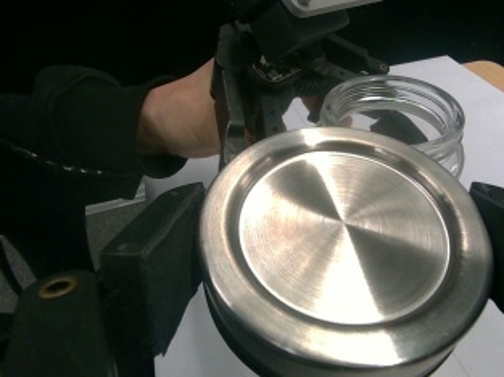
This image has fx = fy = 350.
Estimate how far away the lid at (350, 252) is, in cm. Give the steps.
Actual span: about 6.3 cm
Edge pixels: (202, 252), (490, 252)
Span in pixels = 490 - 202 = 288 px
Distance = focal length * actual span / span in pixels = 350 * 6.3 / 288 = 7.7 cm
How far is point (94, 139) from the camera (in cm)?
24.4
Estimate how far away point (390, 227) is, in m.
0.081
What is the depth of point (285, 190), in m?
0.087
